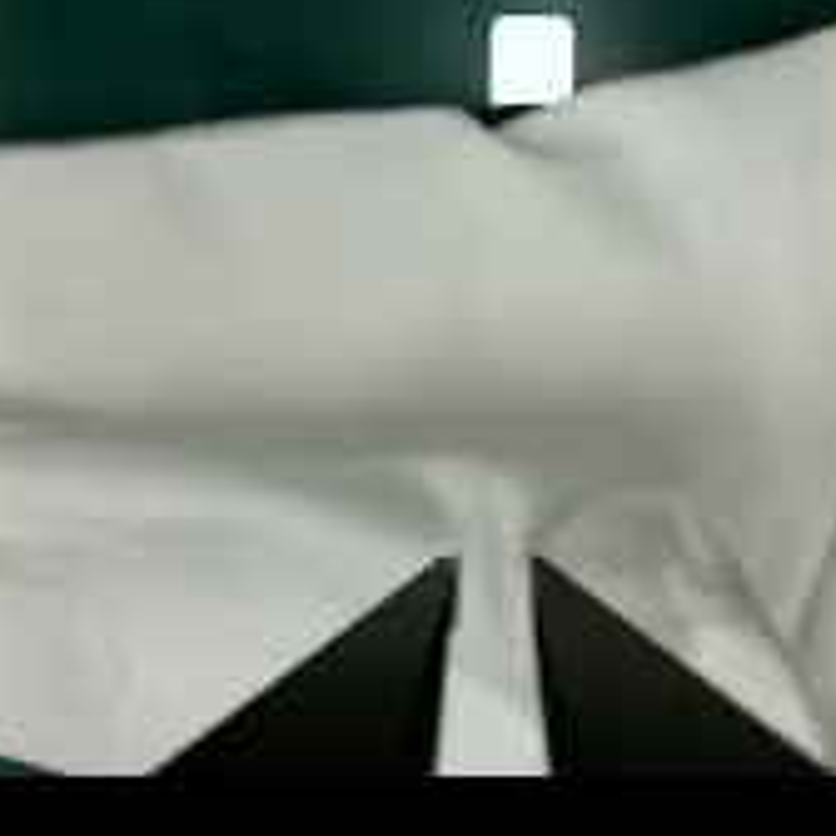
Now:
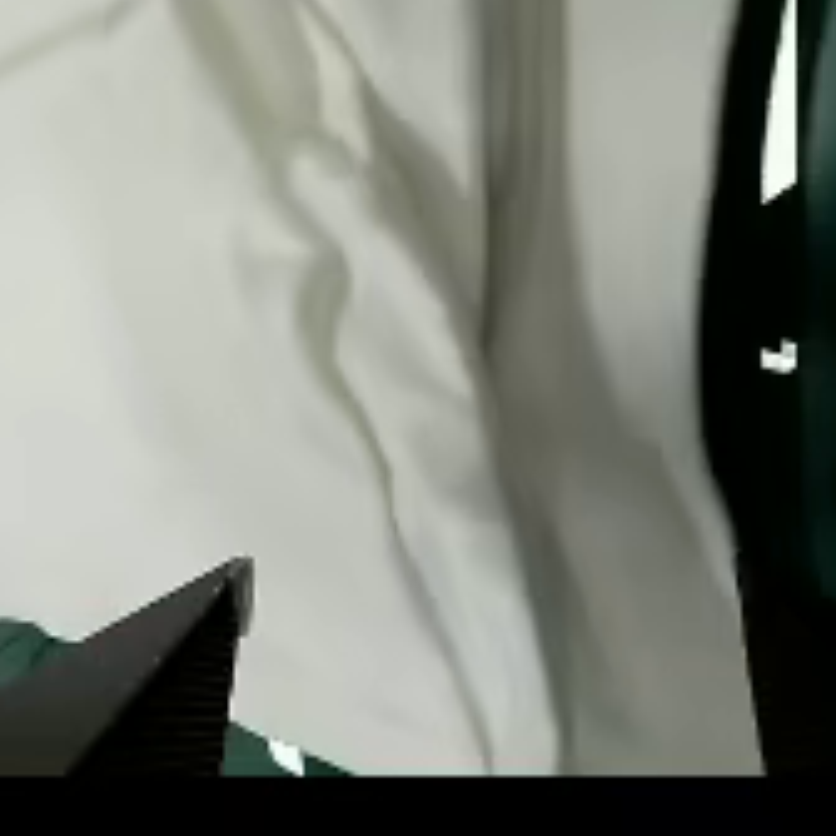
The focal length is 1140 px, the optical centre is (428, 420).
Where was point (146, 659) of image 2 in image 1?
on the gripper
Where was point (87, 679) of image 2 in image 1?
on the gripper
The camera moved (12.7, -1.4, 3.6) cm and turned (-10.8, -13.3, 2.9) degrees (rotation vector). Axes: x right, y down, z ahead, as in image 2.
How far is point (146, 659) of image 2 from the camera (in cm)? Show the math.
In image 1: it moves with the camera, so can't triangulate
Depth by eye ≈ 13.2 cm
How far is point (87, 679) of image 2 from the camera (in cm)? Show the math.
In image 1: it moves with the camera, so can't triangulate
Depth by eye ≈ 12.6 cm
